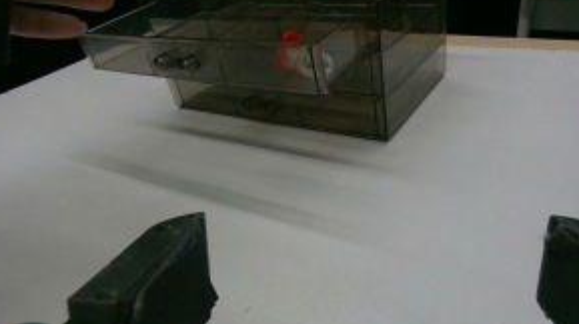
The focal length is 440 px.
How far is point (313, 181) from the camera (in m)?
0.308
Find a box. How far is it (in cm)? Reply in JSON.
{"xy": [305, 49], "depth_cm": 24.3}
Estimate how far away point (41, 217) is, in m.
0.318
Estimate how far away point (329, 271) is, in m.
0.239
